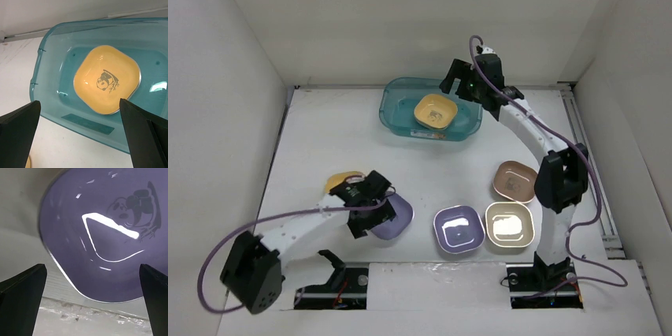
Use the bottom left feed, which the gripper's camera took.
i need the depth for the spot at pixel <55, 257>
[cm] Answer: 18.5 cm
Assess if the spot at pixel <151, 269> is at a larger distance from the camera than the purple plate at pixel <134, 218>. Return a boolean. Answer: False
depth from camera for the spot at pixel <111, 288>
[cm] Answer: 19.4 cm
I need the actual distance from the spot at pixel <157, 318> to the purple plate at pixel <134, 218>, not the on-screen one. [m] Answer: 0.094 m
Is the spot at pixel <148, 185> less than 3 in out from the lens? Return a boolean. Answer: False
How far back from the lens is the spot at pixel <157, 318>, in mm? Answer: 102 mm
